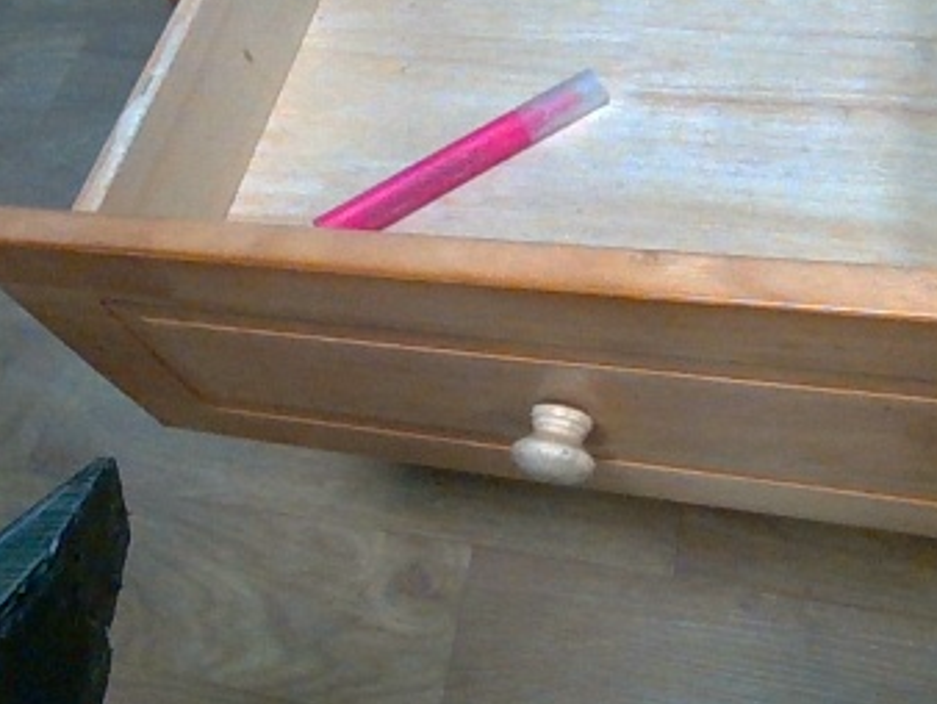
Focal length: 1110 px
Project the fingertip-to-drawer seen at (688, 292) vector onto the approach axis: how long is it? Tell me briefly.
14.1 cm.
Project the fingertip-to-pink marker seen at (458, 151) vector onto the approach axis: how long is it? Tell me briefly.
30.7 cm from the fingertips.
How far should you strafe to line up with the pink marker seen at (458, 151)? Tell me briefly.
Maybe 1.3 cm to the left.
Lateral shift needed to align the end effector with the drawer seen at (688, 292)? Tell me briefly.
Close to 4.3 cm to the right.
